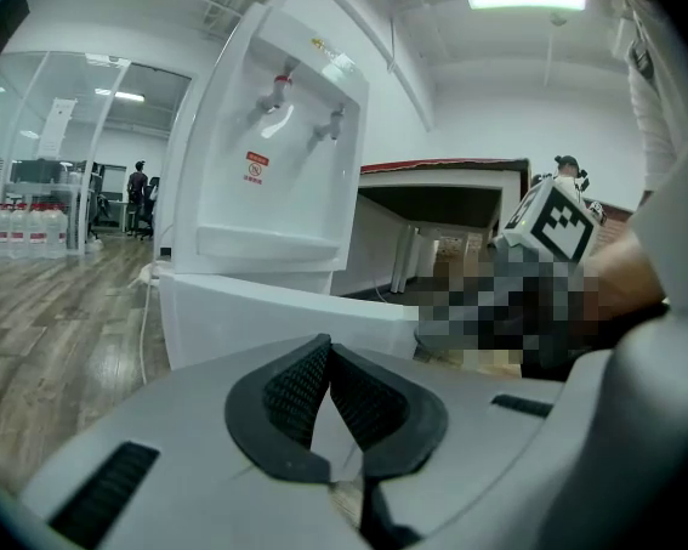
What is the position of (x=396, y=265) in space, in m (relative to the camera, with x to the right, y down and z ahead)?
(0.505, -0.091, 1.753)

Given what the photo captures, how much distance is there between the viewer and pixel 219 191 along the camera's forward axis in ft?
0.629

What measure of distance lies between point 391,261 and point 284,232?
147.8cm

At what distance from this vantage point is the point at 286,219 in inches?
11.06

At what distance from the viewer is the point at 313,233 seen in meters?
0.327

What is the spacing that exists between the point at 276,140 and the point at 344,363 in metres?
0.305

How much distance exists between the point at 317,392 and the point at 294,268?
8.26 inches

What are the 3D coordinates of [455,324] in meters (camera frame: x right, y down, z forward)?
(0.099, 0.045, 0.150)

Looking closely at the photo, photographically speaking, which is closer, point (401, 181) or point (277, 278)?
point (277, 278)

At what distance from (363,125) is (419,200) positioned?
576 millimetres

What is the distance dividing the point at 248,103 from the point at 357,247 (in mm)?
1020

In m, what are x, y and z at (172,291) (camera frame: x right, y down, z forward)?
(-0.192, 0.023, 0.159)

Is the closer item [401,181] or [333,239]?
[333,239]

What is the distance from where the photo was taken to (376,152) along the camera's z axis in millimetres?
1124

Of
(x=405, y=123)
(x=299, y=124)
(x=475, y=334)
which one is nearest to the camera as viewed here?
(x=475, y=334)

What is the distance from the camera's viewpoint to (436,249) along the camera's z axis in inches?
88.00

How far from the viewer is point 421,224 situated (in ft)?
5.393

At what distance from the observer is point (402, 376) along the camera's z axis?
0.248 ft

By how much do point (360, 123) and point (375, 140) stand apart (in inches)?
40.06

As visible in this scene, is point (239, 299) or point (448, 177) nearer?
point (239, 299)

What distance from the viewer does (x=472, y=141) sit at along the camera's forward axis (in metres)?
1.834

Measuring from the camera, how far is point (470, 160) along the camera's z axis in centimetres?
41.2

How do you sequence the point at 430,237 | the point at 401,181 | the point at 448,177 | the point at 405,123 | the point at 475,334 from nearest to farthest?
the point at 475,334 → the point at 448,177 → the point at 401,181 → the point at 405,123 → the point at 430,237
